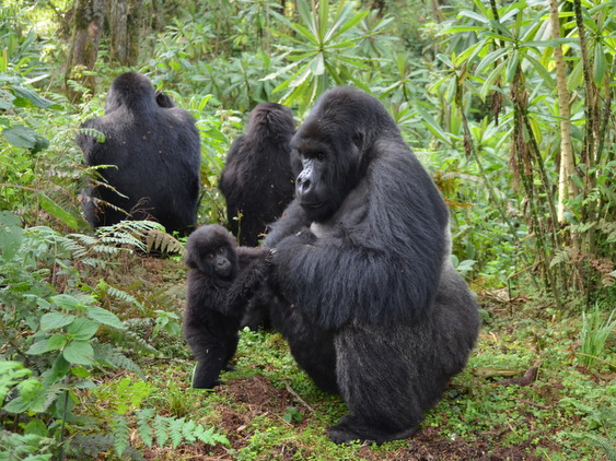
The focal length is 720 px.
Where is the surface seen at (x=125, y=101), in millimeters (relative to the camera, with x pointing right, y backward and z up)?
(-1596, -6305, 1133)

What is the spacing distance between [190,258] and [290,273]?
2.27 feet

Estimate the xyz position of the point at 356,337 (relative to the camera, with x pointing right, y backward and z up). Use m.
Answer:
(0.22, -3.28, -0.49)

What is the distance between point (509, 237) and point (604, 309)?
5.58 feet

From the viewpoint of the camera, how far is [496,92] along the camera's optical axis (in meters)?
4.89

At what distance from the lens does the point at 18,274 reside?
2.75m

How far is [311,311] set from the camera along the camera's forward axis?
338cm

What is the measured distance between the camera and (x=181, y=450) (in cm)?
307

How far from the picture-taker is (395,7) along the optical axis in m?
12.6

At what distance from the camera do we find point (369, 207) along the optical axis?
3.39m

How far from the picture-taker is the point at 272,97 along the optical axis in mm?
10061

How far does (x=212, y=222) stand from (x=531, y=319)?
11.6 ft

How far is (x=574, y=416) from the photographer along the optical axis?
3.51 m

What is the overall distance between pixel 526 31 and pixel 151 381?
11.4 ft

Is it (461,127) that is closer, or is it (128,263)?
(128,263)

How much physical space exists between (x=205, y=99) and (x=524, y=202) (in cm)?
408

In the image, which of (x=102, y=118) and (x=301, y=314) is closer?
(x=301, y=314)

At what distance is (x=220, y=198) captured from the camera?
303 inches

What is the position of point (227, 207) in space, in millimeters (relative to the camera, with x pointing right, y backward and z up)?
(-727, -6474, 211)

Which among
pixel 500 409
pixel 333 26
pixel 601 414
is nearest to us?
pixel 601 414

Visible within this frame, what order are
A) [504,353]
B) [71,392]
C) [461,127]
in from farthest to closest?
1. [461,127]
2. [504,353]
3. [71,392]

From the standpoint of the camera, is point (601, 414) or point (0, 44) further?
point (0, 44)

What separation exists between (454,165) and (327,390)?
3.82m
